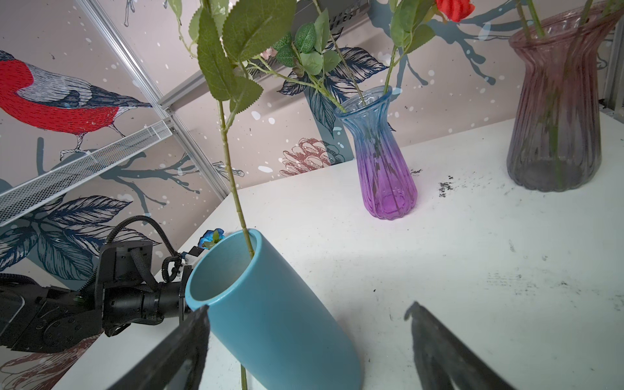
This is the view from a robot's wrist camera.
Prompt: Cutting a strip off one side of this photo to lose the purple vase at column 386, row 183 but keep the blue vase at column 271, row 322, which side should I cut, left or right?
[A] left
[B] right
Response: B

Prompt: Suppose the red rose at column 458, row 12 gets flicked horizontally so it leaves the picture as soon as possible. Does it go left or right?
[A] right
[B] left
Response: A

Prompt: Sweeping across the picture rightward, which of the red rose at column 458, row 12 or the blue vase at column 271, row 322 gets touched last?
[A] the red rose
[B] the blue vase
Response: A

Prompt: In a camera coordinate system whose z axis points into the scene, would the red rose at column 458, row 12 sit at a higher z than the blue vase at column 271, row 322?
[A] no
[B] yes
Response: B

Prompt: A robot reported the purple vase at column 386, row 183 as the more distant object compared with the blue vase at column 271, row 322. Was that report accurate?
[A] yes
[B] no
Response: A

